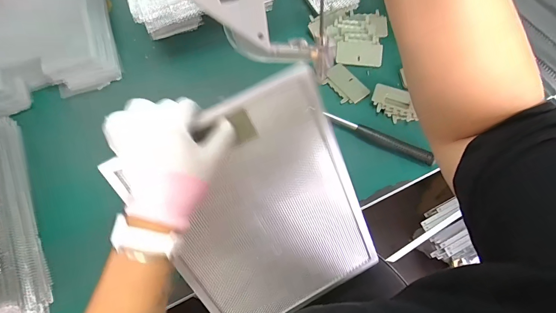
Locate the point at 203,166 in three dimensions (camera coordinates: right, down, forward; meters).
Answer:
(-0.076, 0.010, 0.334)

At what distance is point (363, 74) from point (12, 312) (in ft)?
2.080

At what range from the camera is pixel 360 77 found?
624 millimetres

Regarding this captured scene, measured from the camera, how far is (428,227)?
2.267ft

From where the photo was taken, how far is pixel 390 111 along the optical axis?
0.569m

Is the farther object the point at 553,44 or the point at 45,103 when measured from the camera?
the point at 45,103

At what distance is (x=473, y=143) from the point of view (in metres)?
0.276

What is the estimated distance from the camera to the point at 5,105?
0.564 metres

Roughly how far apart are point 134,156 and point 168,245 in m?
0.096

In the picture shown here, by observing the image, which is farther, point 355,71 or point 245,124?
point 355,71

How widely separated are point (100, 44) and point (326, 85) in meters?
0.416

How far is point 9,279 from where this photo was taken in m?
0.405

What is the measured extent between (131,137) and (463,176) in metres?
0.315

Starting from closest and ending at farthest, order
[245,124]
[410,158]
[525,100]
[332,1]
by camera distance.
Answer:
[525,100] < [245,124] < [410,158] < [332,1]

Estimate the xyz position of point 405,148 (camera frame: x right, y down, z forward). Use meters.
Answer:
(0.209, -0.014, 0.536)

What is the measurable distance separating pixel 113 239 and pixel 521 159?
35.5 cm

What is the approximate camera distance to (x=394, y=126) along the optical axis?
0.568 metres

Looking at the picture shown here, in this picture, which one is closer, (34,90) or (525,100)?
(525,100)

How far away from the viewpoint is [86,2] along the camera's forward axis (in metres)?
0.591

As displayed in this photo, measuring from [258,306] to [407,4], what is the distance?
45.6 cm

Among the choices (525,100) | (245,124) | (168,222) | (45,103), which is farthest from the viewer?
(45,103)

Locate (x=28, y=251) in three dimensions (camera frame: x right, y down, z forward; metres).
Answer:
(-0.346, 0.132, 0.453)

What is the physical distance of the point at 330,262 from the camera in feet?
1.688
